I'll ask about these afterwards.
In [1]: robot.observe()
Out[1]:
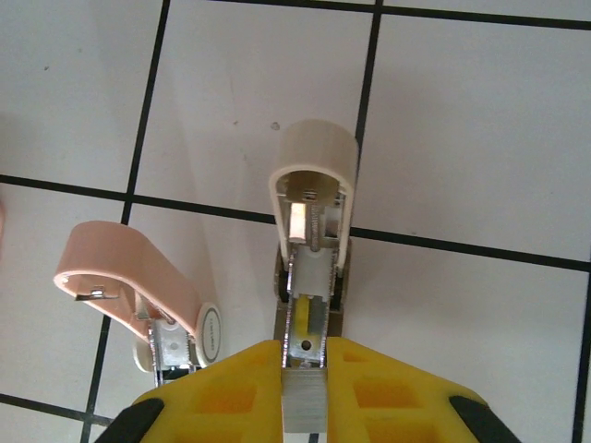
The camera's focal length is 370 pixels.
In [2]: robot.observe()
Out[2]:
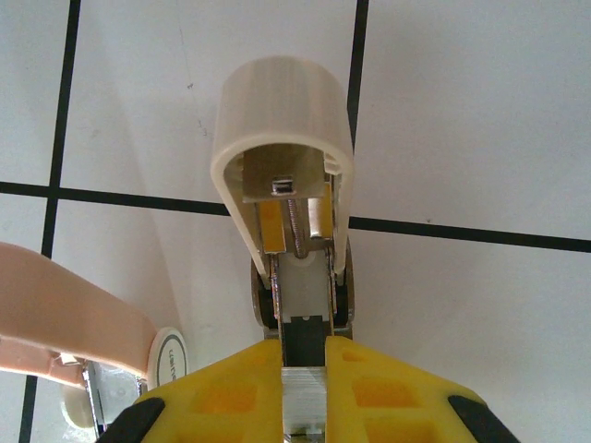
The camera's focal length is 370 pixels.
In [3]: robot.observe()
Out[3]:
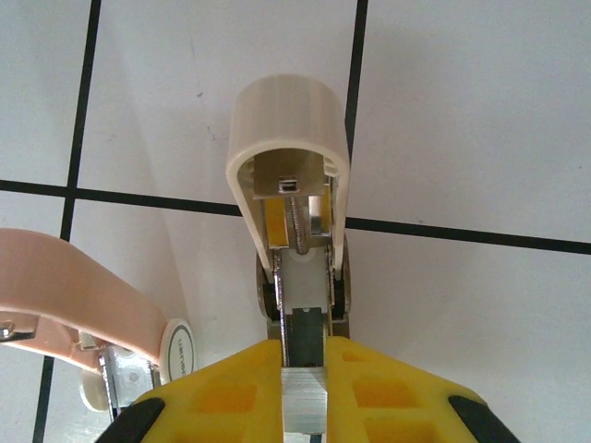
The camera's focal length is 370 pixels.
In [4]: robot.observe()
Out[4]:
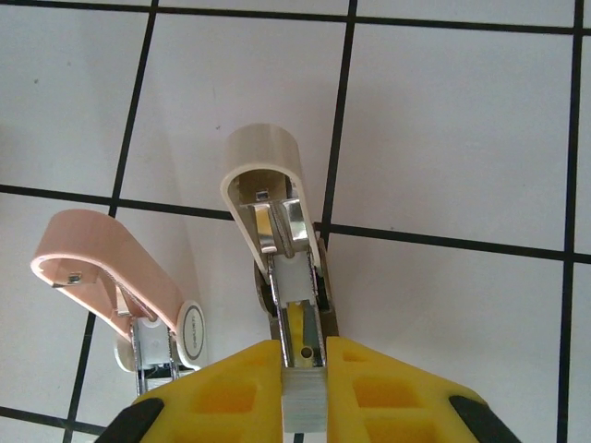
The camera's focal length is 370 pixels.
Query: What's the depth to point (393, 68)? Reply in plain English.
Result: Depth: 16.6 cm.
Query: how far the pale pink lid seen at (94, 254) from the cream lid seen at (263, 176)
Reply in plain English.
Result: About 5.0 cm apart.
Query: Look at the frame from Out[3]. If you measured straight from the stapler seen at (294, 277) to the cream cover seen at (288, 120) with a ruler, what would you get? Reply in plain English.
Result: Estimated: 5.4 cm.
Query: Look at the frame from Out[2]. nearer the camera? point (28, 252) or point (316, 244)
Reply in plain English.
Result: It's point (28, 252).
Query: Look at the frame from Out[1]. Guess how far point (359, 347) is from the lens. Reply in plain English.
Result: Its depth is about 8.3 cm.
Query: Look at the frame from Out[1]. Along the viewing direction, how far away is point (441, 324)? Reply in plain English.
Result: It's roughly 14.9 cm from the lens.
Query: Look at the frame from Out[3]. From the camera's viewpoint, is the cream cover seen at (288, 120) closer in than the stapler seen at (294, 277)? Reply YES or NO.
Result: YES
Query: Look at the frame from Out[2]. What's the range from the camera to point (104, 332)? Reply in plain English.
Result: 8.1 cm from the camera.
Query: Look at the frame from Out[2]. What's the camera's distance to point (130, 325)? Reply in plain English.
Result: Somewhere near 9.2 cm.
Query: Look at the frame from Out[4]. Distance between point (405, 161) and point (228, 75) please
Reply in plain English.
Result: Best guess: 9.3 cm.
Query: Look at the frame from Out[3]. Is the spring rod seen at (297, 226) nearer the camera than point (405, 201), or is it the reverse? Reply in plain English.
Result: The nearer one is the spring rod seen at (297, 226).
